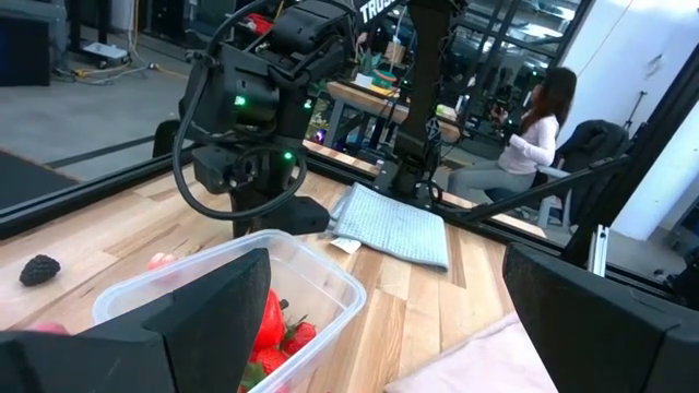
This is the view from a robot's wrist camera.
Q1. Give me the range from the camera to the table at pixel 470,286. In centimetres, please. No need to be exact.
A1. I'd say 53 cm.

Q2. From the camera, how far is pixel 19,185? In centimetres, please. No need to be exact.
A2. Its depth is about 168 cm.

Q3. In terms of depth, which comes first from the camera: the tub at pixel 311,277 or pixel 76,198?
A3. That's the tub at pixel 311,277.

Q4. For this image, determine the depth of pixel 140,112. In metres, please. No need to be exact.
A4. Maybe 2.98 m.

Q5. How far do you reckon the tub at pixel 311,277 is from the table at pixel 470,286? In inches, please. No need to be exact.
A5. I'd say 12 in.

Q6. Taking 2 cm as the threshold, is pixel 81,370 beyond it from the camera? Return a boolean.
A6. True

